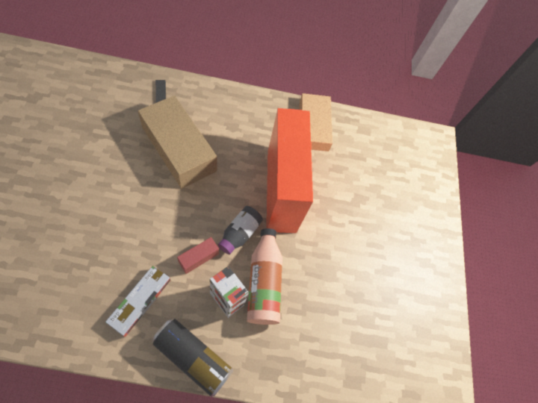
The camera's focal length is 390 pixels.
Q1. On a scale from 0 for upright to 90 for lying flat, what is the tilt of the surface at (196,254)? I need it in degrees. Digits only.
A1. 90

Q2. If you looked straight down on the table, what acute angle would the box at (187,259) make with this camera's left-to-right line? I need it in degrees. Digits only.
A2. 35

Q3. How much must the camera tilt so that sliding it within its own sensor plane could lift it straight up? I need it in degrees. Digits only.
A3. 64

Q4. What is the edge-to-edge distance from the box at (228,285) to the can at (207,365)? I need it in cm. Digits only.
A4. 6.0

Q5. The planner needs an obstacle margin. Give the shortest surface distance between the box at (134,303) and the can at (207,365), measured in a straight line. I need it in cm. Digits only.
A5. 4.6

